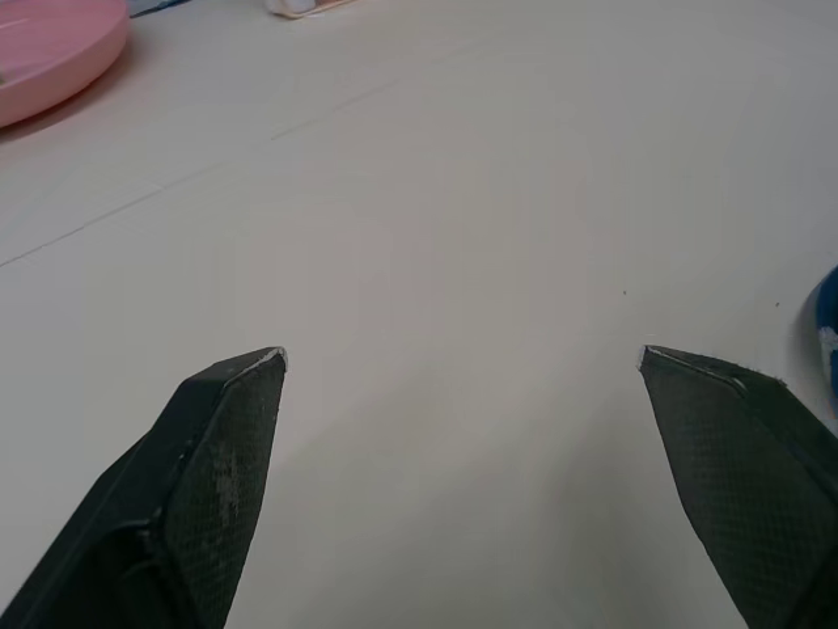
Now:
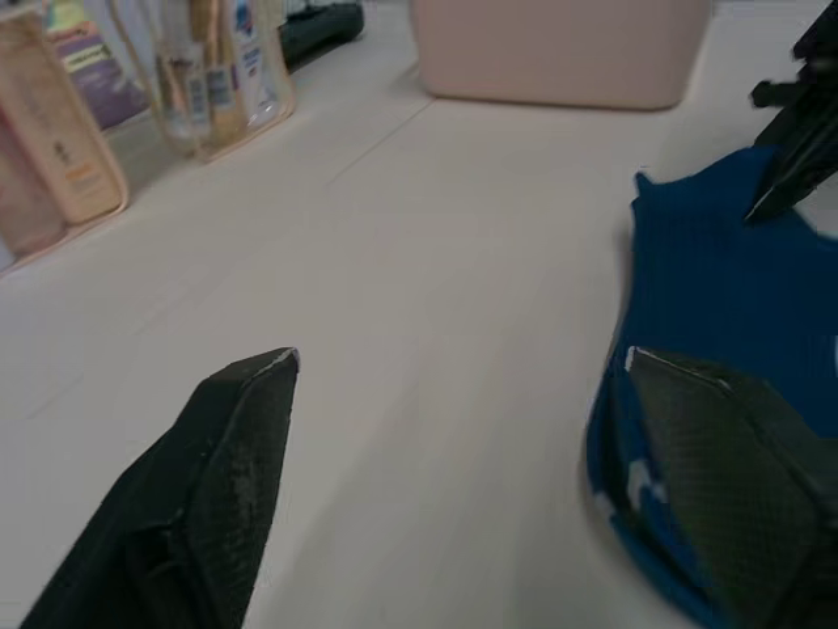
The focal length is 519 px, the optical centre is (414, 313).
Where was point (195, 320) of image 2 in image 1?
[474, 66]
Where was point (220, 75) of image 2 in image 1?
out of view
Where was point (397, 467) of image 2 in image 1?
[668, 185]
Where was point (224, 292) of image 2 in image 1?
[501, 51]
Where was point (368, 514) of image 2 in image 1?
[637, 209]
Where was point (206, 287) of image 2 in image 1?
[484, 46]
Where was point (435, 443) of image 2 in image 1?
[709, 177]
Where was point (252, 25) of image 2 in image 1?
out of view
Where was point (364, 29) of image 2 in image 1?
out of view
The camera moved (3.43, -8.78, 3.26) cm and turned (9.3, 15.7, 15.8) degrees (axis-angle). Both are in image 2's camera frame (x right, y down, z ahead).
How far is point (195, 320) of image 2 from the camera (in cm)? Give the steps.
Match in image 1: (474, 66)
Lens distortion: small
Corrected for the turn = (474, 66) rotated by (-9.3, -15.7, -15.8) degrees = (277, 171)
Shift in y = 171 - 320 = -149 px
Pixels from centre = 171 - 313 = -142 px
Depth = (focal length * move down - pixels from centre * move ahead) / shift = (519 * (-8.78) - (-142) * 3.26) / (-149) = (-4556.82 - (-462.92)) / (-149) = -4093.9 / (-149) = 27.5 cm
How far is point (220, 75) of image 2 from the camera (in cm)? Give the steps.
Match in image 1: out of view, so can't triangulate
Depth ~ 40.5 cm
